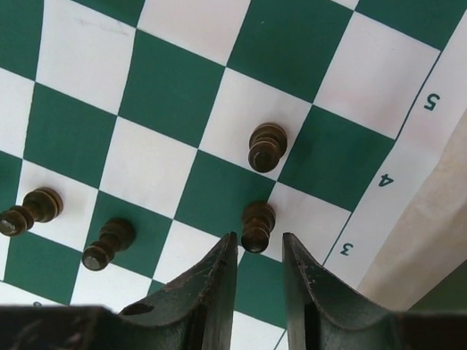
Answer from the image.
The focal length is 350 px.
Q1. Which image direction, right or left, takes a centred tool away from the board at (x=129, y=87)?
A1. Right.

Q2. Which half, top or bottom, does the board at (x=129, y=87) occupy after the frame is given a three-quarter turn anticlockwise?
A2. Top.

